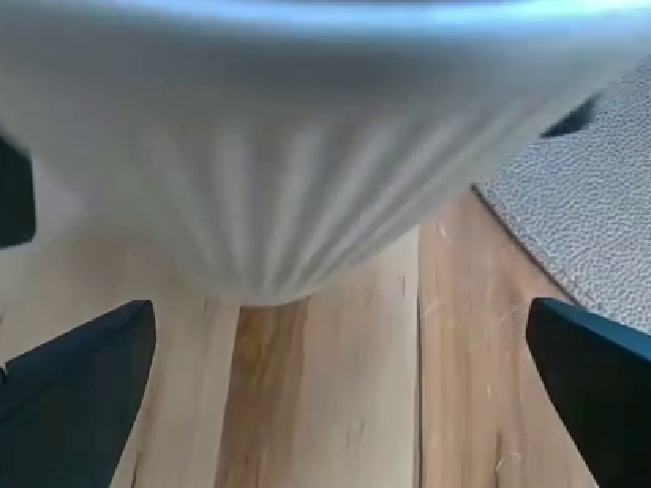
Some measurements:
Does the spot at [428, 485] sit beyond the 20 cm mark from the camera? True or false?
false
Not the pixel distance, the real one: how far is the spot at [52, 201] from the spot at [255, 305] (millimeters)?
About 54 mm apart.
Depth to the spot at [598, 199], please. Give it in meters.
Close to 0.138 m.
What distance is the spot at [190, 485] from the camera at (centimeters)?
10.1 cm, roughly.
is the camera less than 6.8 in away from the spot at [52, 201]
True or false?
true
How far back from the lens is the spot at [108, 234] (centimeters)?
It's 11.6 cm away.
